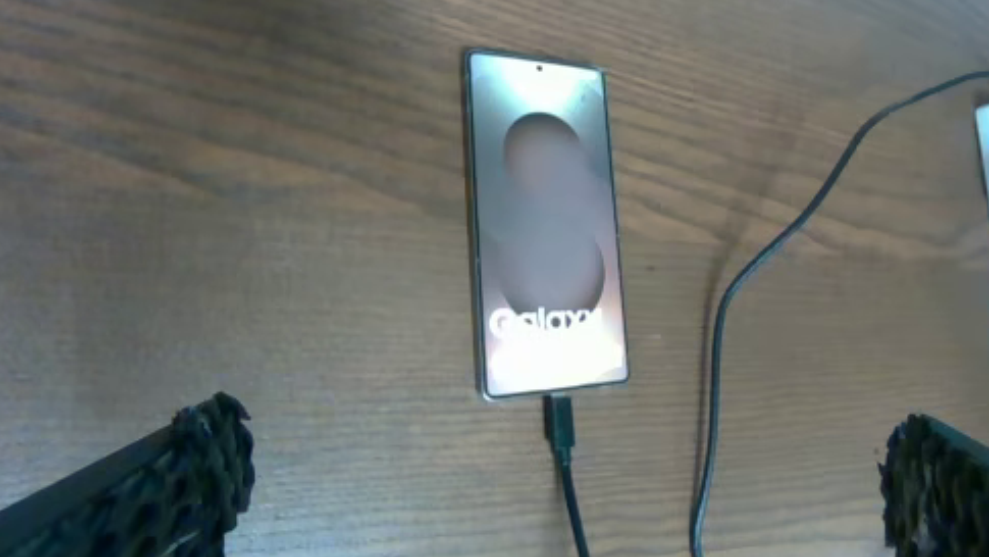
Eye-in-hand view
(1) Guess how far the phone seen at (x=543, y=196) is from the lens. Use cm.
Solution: About 32.5 centimetres.
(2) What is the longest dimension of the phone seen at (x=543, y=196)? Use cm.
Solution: That's around 16.2 centimetres.
